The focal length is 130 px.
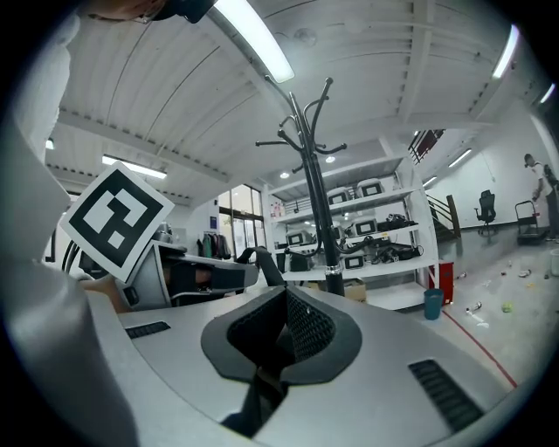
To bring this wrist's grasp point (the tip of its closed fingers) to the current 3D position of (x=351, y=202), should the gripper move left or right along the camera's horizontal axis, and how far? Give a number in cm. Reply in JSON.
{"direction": "right", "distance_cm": 77.4}

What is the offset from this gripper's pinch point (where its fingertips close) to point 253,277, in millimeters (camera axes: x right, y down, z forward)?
(-30, 12, 42)

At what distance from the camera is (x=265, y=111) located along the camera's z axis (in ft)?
4.917

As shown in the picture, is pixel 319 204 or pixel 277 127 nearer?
pixel 319 204

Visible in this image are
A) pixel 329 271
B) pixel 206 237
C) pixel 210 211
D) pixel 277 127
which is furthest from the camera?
pixel 210 211

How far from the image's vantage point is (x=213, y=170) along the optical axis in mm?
2576

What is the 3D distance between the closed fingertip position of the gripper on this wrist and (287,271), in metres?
1.886

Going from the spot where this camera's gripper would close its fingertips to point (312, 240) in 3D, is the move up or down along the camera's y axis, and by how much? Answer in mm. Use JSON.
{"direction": "down", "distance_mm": 201}

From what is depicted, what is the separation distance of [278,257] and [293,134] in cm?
194.4

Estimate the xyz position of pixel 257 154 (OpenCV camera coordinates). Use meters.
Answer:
(-0.542, -1.359, 2.422)

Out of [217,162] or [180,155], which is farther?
[217,162]

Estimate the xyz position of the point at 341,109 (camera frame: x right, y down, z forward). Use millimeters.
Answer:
(868, -1724, 1535)

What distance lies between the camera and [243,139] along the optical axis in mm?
1950

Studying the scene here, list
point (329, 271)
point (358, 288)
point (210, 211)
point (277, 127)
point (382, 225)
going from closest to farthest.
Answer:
point (329, 271) → point (358, 288) → point (382, 225) → point (277, 127) → point (210, 211)

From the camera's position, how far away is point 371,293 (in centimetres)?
146.3

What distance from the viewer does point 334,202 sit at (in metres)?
1.607

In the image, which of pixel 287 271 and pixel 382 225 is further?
pixel 287 271

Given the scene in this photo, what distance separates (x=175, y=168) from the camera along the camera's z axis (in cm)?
220.5

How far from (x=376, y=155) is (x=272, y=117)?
202.5 cm

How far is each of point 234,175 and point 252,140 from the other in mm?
1113

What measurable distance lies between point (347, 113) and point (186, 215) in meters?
4.716

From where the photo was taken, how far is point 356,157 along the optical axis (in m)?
2.353

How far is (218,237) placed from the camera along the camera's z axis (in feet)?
13.586

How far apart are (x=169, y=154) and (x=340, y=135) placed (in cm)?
300.7

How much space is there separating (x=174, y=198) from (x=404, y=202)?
5274 mm

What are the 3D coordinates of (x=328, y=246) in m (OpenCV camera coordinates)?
(0.123, 0.065, 0.352)

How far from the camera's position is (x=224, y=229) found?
4908mm
